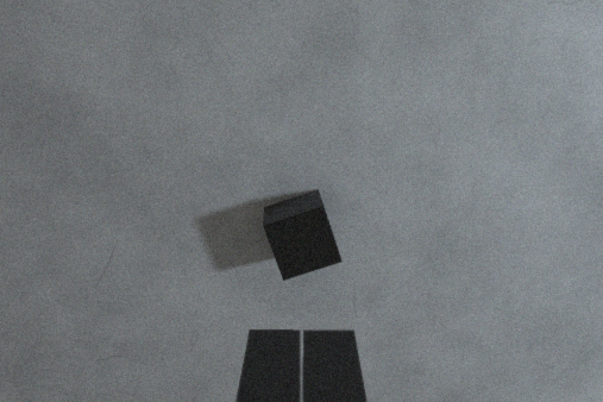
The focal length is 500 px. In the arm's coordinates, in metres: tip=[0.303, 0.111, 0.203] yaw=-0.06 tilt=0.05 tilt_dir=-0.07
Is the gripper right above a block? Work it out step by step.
Block: pixel (300, 234)
Where the gripper would land: (285, 179)
Gap right in the picture ≈ 0.007 m
Gap up in the picture ≈ -0.022 m
Picture right, in the arm's axes = (cos(yaw), sin(yaw)) = (cos(-0.06), sin(-0.06)) = (0.998, -0.060)
Picture up, in the arm's axes = (-sin(yaw), cos(yaw)) = (0.060, 0.998)
Move = gap right × picture right + gap up × picture up = 0.007 × (0.998, -0.060) + (-0.022) × (0.060, 0.998) = (0.006, -0.022) m
Goal = tip + move = (0.303, 0.111) + (0.006, -0.022) = (0.309, 0.089) m
Distance to move = √(0.006² + (-0.022)²) = 0.023 m
Lined up (within 0.02 m)? 0.023 ≥ 0.02, so no
